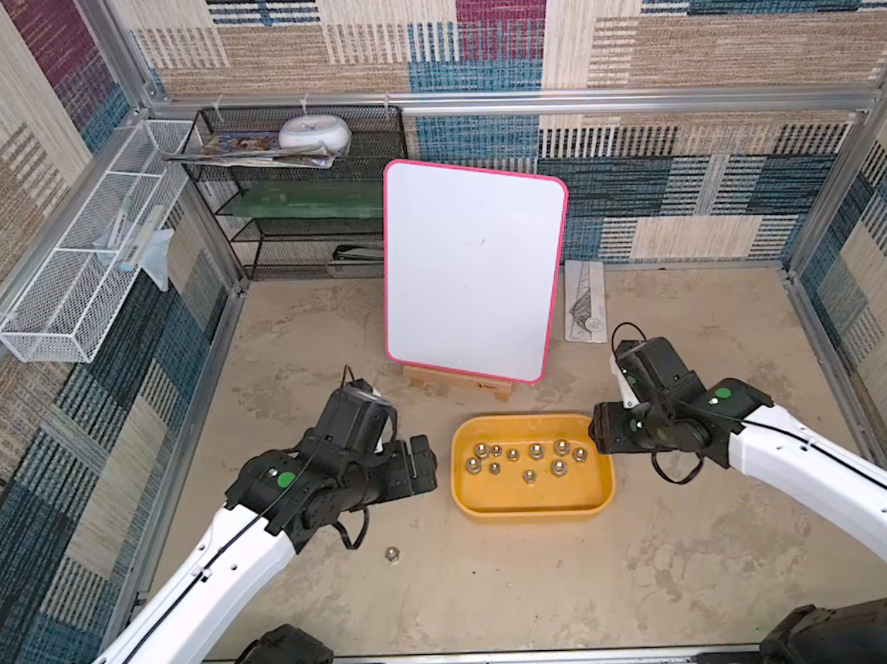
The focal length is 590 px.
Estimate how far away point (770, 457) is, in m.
0.533
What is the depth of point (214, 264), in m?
1.194
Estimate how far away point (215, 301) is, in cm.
120.4
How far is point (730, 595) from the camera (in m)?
0.830
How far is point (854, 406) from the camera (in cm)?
107.2
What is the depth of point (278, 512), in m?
0.493
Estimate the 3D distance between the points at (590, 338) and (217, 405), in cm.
68.6
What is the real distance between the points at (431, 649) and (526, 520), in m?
0.220
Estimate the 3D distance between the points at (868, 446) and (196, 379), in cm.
122.8
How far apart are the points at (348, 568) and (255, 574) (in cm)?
41.7
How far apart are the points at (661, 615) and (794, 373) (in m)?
0.509
